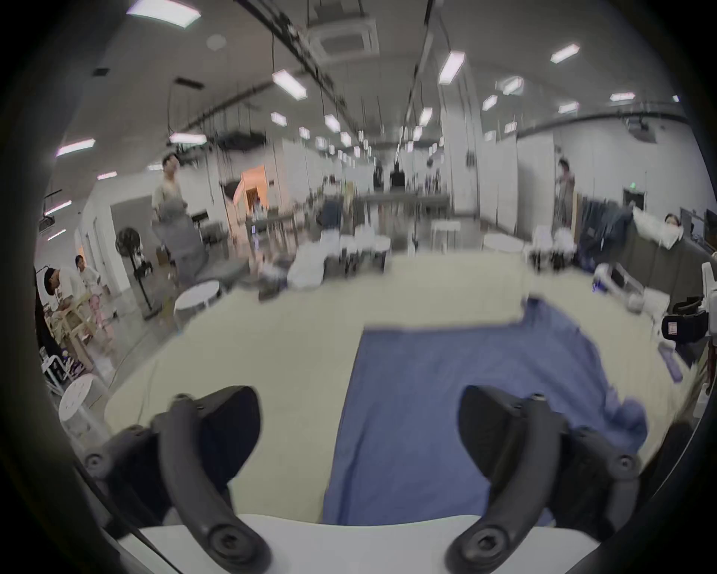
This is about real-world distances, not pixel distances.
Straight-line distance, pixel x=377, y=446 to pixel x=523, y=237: 168 in.
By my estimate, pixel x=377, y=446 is 10 in from the camera.
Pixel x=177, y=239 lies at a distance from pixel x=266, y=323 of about 60 in.
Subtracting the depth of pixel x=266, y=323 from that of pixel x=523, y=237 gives 96 in.
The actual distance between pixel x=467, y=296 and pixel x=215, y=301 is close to 48 in.
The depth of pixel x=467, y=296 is 25 in.
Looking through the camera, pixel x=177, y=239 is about 52 in away.
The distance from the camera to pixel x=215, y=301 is 40 in.
